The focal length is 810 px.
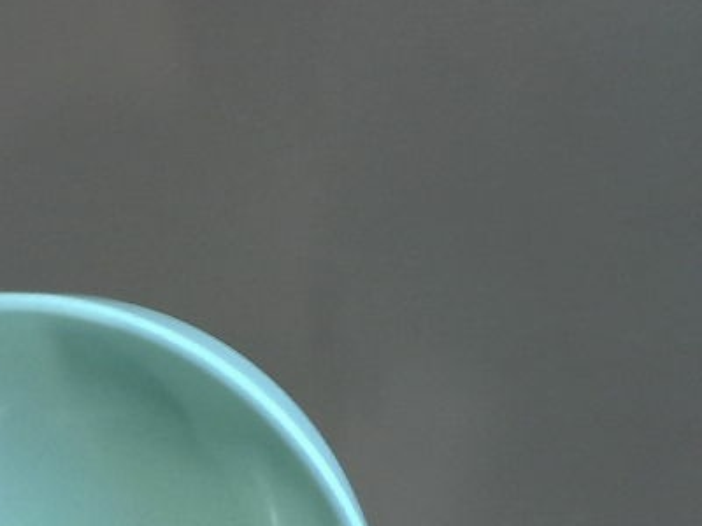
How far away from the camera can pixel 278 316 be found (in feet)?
0.803

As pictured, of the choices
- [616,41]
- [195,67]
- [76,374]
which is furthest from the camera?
[195,67]

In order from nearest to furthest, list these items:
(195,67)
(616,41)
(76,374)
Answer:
(76,374), (616,41), (195,67)

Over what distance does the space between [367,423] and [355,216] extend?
60mm

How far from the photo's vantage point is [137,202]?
0.252 metres

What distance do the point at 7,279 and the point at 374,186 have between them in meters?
0.128

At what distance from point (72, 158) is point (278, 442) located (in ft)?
0.397

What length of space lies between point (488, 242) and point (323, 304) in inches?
2.02

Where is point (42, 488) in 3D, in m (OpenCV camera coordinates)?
(-0.071, 0.052, 0.189)

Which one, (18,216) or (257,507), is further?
(18,216)

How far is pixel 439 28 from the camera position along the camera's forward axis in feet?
0.740

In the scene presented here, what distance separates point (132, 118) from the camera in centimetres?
25.0

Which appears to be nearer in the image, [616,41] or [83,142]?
[616,41]

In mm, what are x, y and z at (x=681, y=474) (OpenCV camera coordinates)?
(86, 55, 222)

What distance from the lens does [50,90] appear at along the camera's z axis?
0.840ft

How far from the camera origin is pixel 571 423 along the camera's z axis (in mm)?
228

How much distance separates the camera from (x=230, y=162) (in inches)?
9.59

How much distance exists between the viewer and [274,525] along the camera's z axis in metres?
0.197

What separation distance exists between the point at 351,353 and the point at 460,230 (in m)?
0.048

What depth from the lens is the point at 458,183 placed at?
22.8 centimetres

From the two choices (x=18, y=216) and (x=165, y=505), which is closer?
(x=165, y=505)

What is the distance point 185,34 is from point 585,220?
130 millimetres

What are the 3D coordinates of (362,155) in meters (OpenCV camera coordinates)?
(0.003, -0.031, 0.234)
